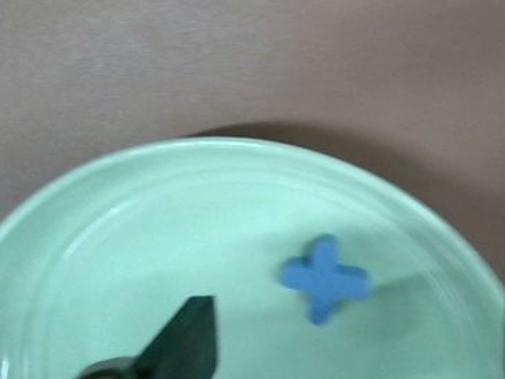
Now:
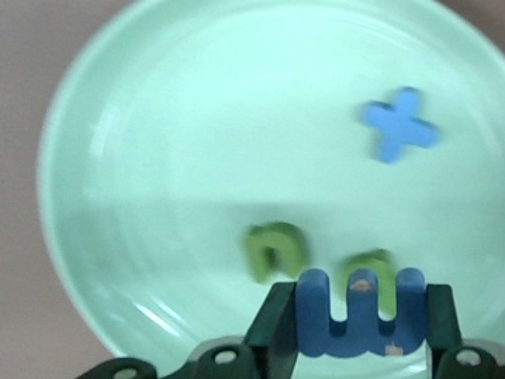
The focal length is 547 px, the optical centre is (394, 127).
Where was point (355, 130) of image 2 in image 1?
[279, 293]
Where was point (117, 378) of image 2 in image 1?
on the gripper
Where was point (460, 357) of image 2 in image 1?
on the gripper
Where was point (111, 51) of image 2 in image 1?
out of view
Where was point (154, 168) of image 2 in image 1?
out of view
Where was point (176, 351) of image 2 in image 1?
out of view
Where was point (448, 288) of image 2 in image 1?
on the gripper
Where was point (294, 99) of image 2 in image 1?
[207, 274]
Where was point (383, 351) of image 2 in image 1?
out of view
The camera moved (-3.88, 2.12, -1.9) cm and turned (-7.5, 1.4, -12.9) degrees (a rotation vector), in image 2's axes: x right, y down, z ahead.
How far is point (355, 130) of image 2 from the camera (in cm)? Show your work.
Match in image 1: (279, 293)
Lens distortion: small
Without the rotation = (279, 293) rotated by (7.5, -1.4, 12.9) degrees = (243, 188)
Parallax in x = 243 − 355 = -112 px
Pixels from centre = 243 − 394 = -151 px
Depth = (focal length × move right − pixels from centre × move ahead) / parallax = (547 × (-3.88) − (-151) × (-1.9)) / (-112) = (-2122.36 − 286.9) / (-112) = -2409.26 / (-112) = 21.5 cm
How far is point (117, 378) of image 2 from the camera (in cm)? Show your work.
Match in image 1: it moves with the camera, so can't triangulate
Depth ≈ 10.7 cm
